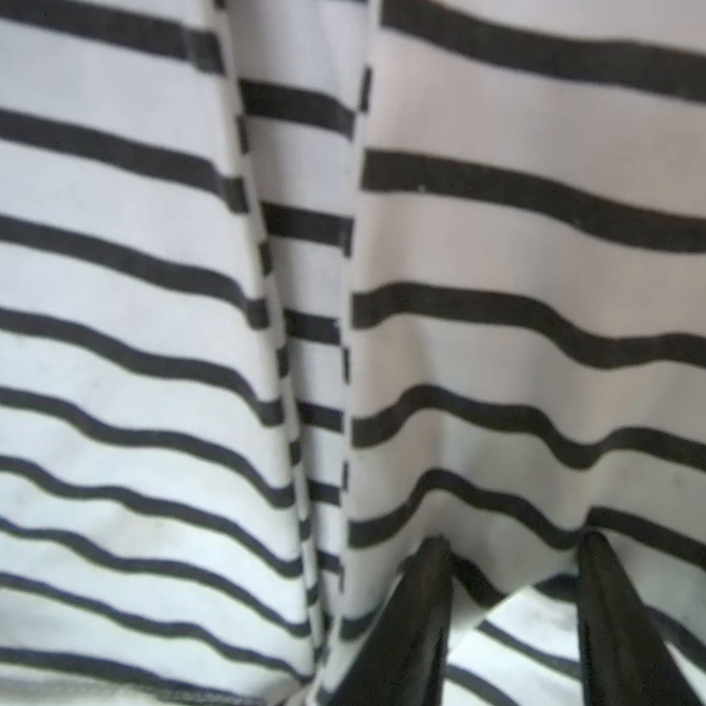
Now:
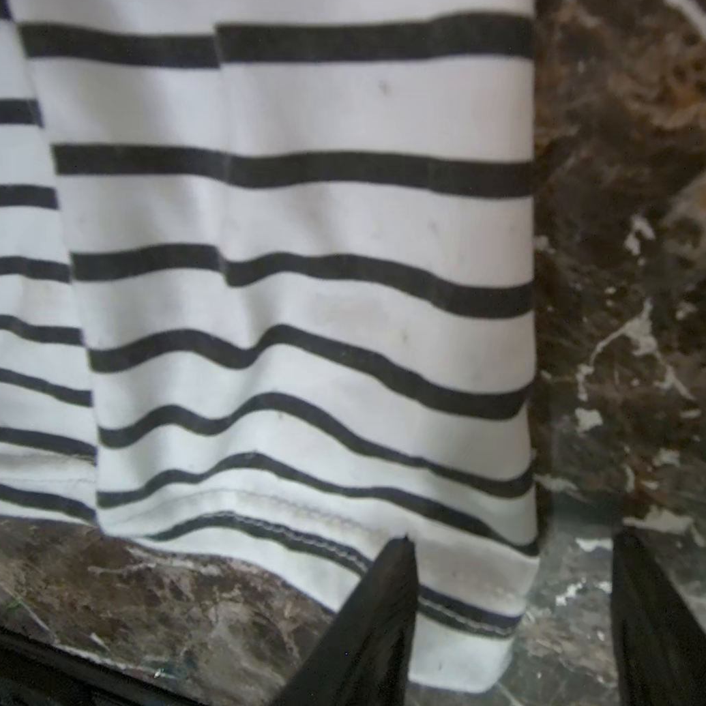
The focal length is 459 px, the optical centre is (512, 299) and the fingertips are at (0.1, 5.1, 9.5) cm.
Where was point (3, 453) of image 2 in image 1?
[12, 680]
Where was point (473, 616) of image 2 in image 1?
out of view
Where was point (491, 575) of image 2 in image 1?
out of view
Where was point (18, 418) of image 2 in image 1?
[44, 637]
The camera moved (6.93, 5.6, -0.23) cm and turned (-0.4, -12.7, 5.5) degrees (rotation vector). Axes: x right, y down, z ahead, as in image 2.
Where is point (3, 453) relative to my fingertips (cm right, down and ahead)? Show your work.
Match in image 1: (12, 680)
Lens distortion: small
Corrected for the turn = (12, 680) rotated by (0.4, 12.7, -5.5) degrees = (225, 644)
Parallax in x = 225 - 3 = 222 px
Pixels from centre = 225 - 512 = -287 px
Depth = (focal length * move right - pixels from centre * move ahead) / parallax = (459 * 6.93 - (-287) * (-0.23)) / 222 = (3180.87 - 66.01) / 222 = 3114.86 / 222 = 14.0 cm
Right of the camera ~ -15.6 cm
Down from the camera ~ 4.4 cm
Offset = (right, down, depth) - fingertips = (-15.6, 4.4, 14.0) - (0.1, 5.1, 9.5) = (-15.7, -0.7, 4.5) cm
Would the fingertips close on that exact spot? no
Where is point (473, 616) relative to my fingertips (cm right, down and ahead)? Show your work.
Match in image 1: out of view, so can't triangulate
Estimated depth ~ 10.7 cm
Right of the camera ~ -0.9 cm
Down from the camera ~ 6.9 cm
Offset = (right, down, depth) - fingertips = (-0.9, 6.9, 10.7) - (0.1, 5.1, 9.5) = (-1.0, 1.8, 1.2) cm
Would the fingertips close on that exact spot? no
